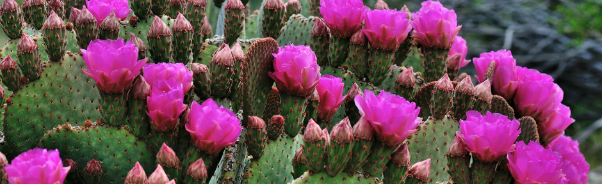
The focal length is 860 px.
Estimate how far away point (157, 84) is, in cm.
75.8
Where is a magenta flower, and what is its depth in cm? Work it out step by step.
Position in the image: (112, 64)
Edges: (81, 50), (136, 75)
Apparent size = sqrt((136 - 81)^2 + (75 - 50)^2) = 60 px
Physical size: about 5.4 cm
Distance from the camera = focal length * physical size / apparent size = 860 * 5.4 / 60 = 77.4 cm
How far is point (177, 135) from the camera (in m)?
0.786
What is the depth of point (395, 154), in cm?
79.5
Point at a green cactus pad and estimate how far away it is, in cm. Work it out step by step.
Position in the image: (257, 76)
Edges: (245, 123), (266, 38)
Apparent size = sqrt((266 - 245)^2 + (123 - 38)^2) = 88 px
Physical size: about 8.9 cm
Distance from the camera = focal length * physical size / apparent size = 860 * 8.9 / 88 = 87.0 cm
